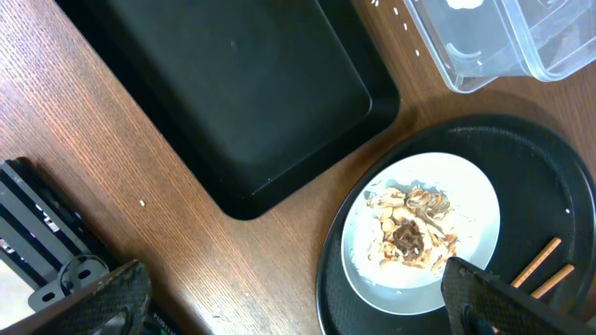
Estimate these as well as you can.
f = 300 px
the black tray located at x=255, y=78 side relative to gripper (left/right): left
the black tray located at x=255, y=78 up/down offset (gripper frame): up 0.9 in
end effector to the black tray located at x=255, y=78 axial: 8.6 in
